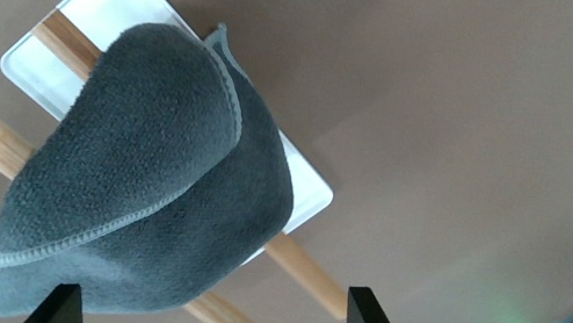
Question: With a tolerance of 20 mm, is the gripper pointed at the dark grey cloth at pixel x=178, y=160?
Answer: No

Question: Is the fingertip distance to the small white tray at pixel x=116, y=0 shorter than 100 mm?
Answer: No

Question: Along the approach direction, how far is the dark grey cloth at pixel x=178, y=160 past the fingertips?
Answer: Approx. 25 mm

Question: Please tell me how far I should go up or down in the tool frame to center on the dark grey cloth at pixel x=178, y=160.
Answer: Up by 45 mm

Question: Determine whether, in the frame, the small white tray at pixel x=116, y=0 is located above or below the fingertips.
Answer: Above

